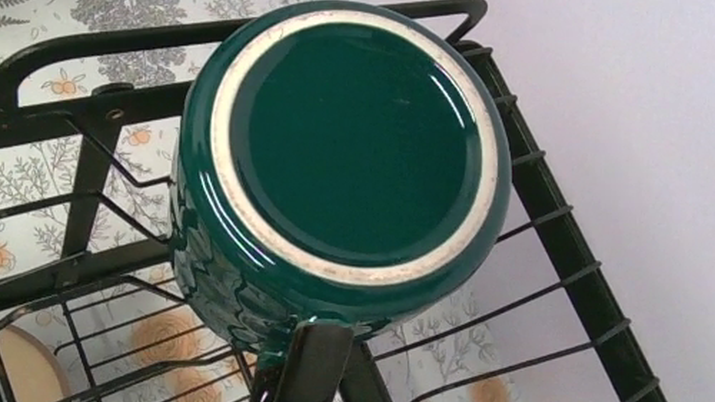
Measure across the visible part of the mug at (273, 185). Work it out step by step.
True span ≈ 7.0 cm
Edge pixels: (184, 107), (415, 310)
Span in pixels = √((415 − 184)² + (310 − 107)²) = 308 px
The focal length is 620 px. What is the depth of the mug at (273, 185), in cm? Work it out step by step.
Distance from the camera = focal length × true span ÷ span in pixels = 620 × 7.0 ÷ 308 = 14.1 cm
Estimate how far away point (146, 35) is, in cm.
14.5
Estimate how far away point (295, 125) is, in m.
0.141
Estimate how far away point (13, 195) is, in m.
0.396
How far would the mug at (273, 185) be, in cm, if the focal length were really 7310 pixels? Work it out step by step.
Distance from the camera = focal length × true span ÷ span in pixels = 7310 × 7.0 ÷ 308 = 166.1 cm
